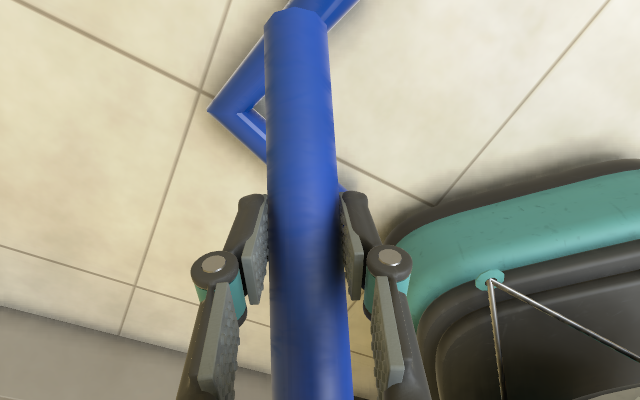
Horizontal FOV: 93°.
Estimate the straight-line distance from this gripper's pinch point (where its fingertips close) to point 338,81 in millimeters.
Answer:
280

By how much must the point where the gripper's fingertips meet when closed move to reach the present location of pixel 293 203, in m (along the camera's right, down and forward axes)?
(-0.004, -0.013, -0.008)

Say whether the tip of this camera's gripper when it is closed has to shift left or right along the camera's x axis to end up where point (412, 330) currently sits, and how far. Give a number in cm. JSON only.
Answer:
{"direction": "right", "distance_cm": 3.3}

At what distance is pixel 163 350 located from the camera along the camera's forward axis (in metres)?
0.600

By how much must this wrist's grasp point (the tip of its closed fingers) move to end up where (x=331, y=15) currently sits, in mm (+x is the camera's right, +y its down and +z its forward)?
(18, -191, 158)

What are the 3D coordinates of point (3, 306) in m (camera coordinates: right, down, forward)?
(-0.548, 0.184, 0.531)

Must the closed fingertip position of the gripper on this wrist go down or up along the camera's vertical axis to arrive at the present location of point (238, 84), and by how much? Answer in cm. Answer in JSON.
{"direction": "up", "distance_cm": 13.5}

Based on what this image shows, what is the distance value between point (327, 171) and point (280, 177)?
2.1cm

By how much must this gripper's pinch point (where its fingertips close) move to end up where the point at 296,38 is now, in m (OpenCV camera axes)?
(-0.004, -0.089, 0.007)

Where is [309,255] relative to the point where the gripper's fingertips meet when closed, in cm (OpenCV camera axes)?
(0.3, 0.8, -1.3)

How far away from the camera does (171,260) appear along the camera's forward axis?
495 mm

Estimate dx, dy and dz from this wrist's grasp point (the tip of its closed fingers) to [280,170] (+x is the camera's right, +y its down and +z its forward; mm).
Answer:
(-10, -27, -4)

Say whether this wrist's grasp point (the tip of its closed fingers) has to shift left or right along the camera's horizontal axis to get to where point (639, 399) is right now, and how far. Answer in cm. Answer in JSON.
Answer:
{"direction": "right", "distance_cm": 23.3}

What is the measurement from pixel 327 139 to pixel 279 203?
3.7cm

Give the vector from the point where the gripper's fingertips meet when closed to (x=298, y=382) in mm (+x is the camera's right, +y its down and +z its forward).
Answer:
(-1, 53, -22)

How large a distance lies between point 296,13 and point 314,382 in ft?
0.522

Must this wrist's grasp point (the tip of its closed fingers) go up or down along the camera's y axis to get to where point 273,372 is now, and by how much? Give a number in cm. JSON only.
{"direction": "down", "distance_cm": 5.4}

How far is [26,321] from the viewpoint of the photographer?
53.0cm

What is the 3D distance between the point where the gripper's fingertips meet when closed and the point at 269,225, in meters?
0.016

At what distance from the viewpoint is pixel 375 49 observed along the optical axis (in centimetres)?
35.0
